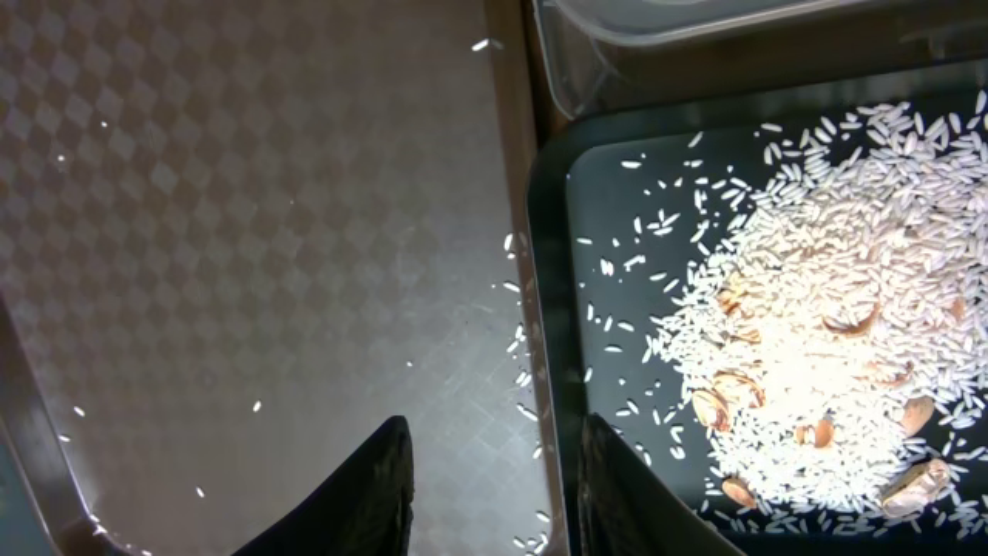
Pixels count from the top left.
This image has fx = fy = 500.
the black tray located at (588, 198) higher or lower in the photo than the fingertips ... higher
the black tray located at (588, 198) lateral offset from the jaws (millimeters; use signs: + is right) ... 36
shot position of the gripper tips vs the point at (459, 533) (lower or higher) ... higher
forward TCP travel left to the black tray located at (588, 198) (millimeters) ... 111
